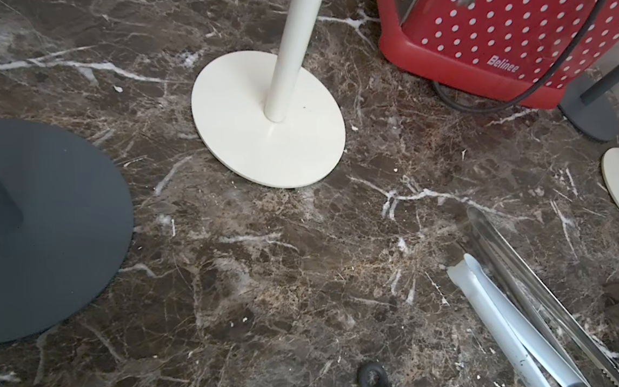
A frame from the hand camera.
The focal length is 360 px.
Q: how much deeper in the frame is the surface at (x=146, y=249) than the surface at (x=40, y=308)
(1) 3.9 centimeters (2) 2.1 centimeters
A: (1)
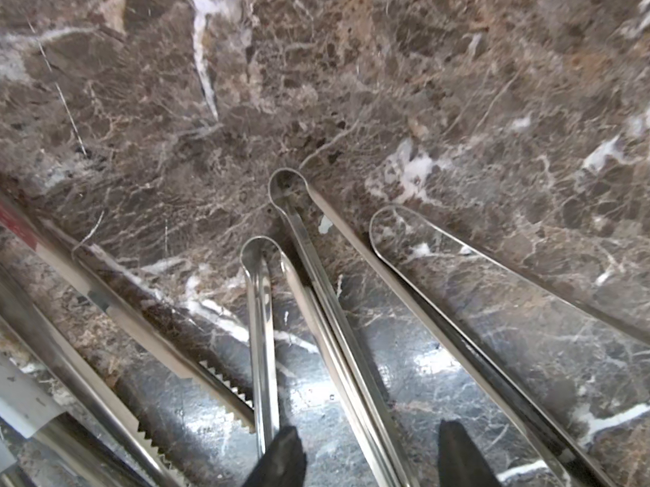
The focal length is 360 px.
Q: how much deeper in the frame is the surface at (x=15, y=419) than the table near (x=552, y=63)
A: 2.5 centimeters
